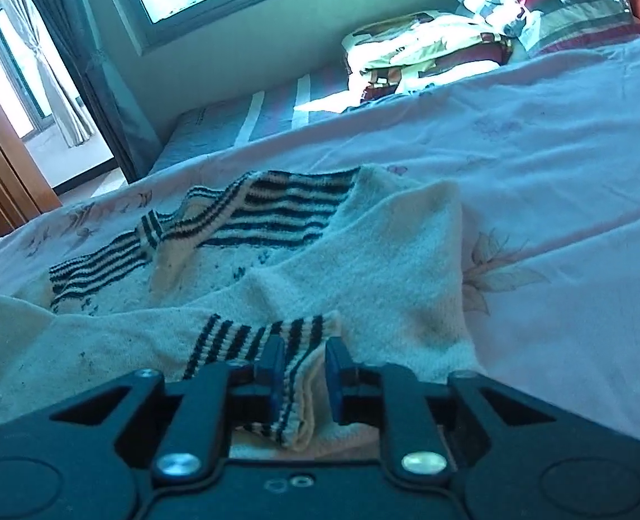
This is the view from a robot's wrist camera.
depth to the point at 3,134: 193.8 cm
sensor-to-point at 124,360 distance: 25.3 cm
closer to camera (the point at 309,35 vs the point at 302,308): the point at 302,308
